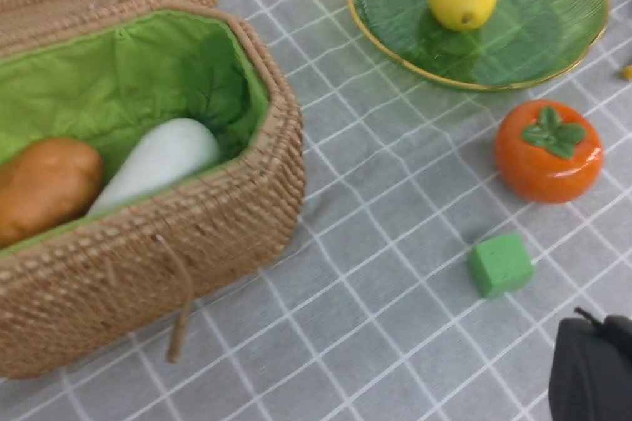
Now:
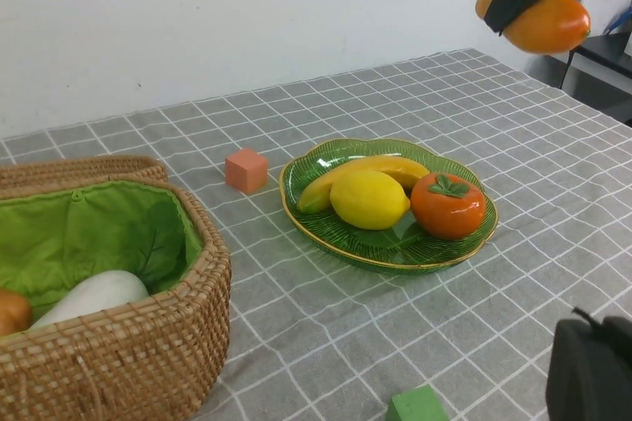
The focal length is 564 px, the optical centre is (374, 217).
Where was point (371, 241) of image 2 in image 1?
[452, 51]
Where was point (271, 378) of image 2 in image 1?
[350, 218]
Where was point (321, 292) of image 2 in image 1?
[398, 116]
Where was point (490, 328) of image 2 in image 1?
hidden
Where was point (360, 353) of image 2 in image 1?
[440, 189]
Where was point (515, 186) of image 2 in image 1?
out of view
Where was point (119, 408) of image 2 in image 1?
[207, 265]
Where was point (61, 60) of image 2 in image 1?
out of view
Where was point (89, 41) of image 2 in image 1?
out of view
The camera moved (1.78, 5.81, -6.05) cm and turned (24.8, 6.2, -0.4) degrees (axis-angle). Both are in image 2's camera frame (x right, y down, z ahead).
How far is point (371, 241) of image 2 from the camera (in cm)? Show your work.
Same point in image 1: (452, 51)
Lens distortion: small
Corrected for the turn = (452, 51) rotated by (-24.8, -6.2, 0.4) degrees = (388, 301)
Parallax in y = 301 - 241 = 60 px
Pixels from centre = 301 - 217 = 84 px
Depth = (focal length · move down - pixels from centre · move ahead) / parallax = (564 · 5.81 - 84 · (-6.05)) / 60 = (3276.84 - (-508.2)) / 60 = 3785.04 / 60 = 63.1 cm
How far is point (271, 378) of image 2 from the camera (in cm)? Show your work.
Same point in image 1: (350, 218)
Lens distortion: small
Corrected for the turn = (350, 218) rotated by (-24.8, -6.2, 0.4) degrees = (281, 480)
Parallax in y = 480 - 378 = 102 px
Pixels from centre = 480 - 217 = 263 px
Depth = (focal length · move down - pixels from centre · move ahead) / parallax = (564 · 5.81 - 263 · (-6.05)) / 102 = (3276.84 - (-1591.15)) / 102 = 4867.99 / 102 = 47.7 cm
